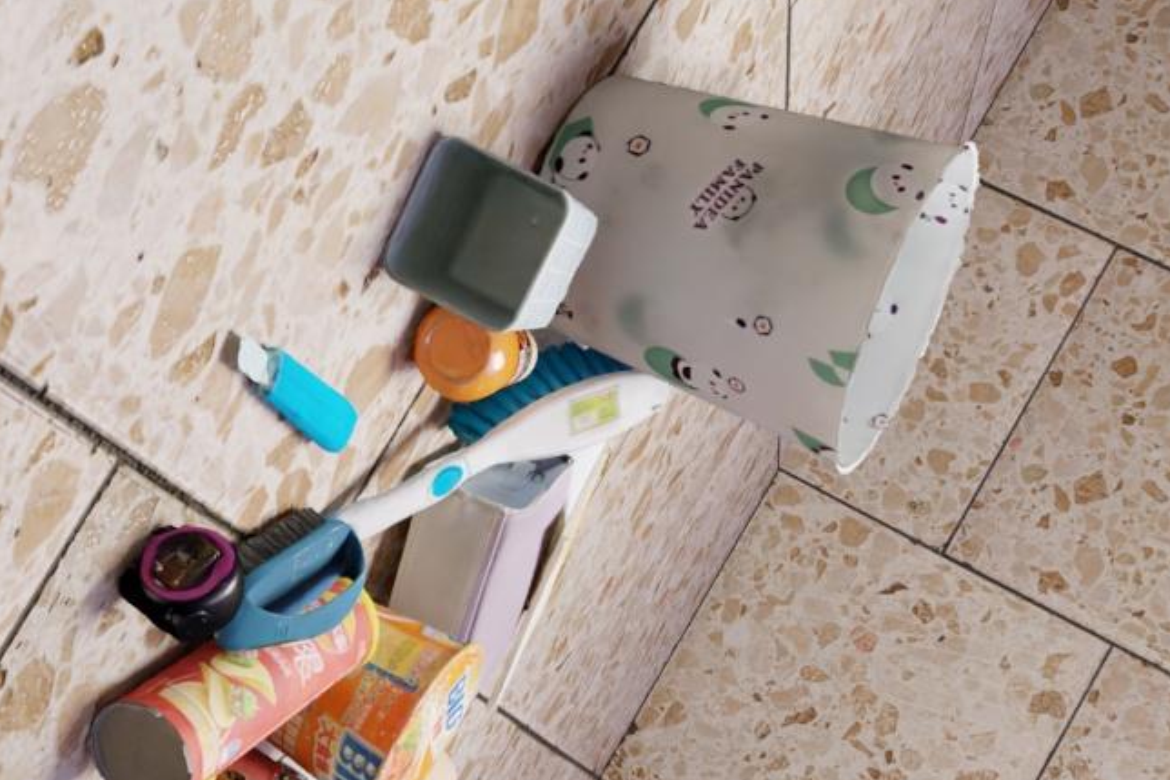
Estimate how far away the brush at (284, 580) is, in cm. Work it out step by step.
Opposite edges: (220, 647), (361, 543)
True span parallel to the image plane ≈ 10.5 cm
Span in pixels = √((361 − 220)² + (647 − 543)²) = 175 px
Focal length ≈ 1670 px
Depth = focal length × true span ÷ span in pixels = 1670 × 10.5 ÷ 175 = 100.2 cm
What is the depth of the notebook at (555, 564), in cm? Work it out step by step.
Opposite edges: (594, 447), (492, 705)
True span parallel to the image plane ≈ 22.9 cm
Span in pixels = √((594 − 492)² + (705 − 447)²) = 277 px
Depth = focal length × true span ÷ span in pixels = 1670 × 22.9 ÷ 277 = 138.1 cm
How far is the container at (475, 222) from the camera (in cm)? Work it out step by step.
Opposite edges: (405, 199), (572, 281)
True span parallel to the image plane ≈ 11.1 cm
Span in pixels = √((572 − 405)² + (281 − 199)²) = 186 px
Depth = focal length × true span ÷ span in pixels = 1670 × 11.1 ÷ 186 = 99.7 cm
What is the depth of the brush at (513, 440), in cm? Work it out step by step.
Opposite edges: (331, 518), (665, 383)
True span parallel to the image plane ≈ 25.4 cm
Span in pixels = √((665 − 331)² + (518 − 383)²) = 360 px
Depth = focal length × true span ÷ span in pixels = 1670 × 25.4 ÷ 360 = 117.8 cm
